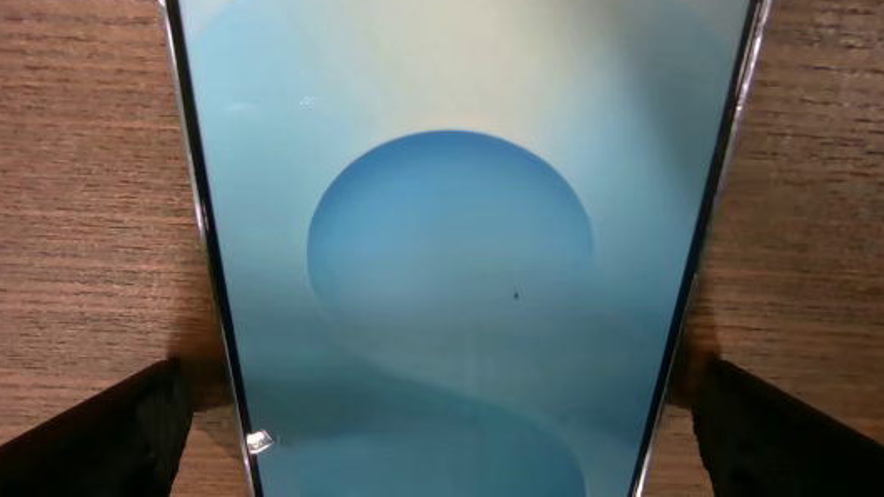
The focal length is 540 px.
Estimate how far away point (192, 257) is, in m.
0.088
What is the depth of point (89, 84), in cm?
7.7
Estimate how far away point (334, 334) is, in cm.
8.8
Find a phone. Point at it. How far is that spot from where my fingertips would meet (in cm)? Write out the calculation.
Where the fingertips would meet: pixel (444, 388), depth ≈ 9.5 cm
Phone: pixel (464, 65), depth ≈ 7.0 cm
Ahead = object depth − fingertip depth = 7.0 − 9.5 = -2.5 cm
Right of the fingertips ≈ 0.3 cm
Down from the fingertips ≈ -5.1 cm
Straight-line distance = √(ahead² + right² + down²) = √((-2.5)² + 0.3² + (-5.1)²) = 5.7 cm
